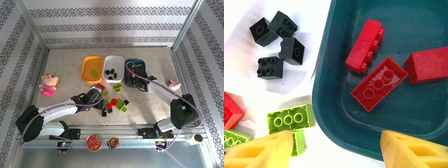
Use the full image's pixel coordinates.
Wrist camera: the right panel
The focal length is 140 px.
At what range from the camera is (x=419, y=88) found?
17.2cm

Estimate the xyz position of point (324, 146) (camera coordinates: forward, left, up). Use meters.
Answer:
(0.192, 0.016, -0.085)

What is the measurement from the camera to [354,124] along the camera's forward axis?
179 millimetres

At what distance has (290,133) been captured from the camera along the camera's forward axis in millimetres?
88

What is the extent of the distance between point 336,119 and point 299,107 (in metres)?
0.059

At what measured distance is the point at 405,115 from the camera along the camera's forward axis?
17.0 centimetres

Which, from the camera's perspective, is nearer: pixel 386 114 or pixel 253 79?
pixel 386 114

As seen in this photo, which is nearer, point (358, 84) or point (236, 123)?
point (358, 84)

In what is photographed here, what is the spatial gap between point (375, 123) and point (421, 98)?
0.214 ft

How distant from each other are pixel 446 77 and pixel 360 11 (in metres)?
0.145

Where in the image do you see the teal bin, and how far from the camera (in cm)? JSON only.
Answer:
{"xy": [325, 87], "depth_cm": 14.9}

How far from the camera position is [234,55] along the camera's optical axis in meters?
0.213

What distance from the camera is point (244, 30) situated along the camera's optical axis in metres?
0.224

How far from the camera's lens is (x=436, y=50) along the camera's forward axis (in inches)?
5.73

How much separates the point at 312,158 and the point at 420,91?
0.169 metres

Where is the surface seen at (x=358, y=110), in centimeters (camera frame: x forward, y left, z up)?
(18.4, -3.0, -3.3)

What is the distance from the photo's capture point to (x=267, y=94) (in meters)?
0.157

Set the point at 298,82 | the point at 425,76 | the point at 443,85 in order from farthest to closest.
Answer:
the point at 298,82, the point at 443,85, the point at 425,76
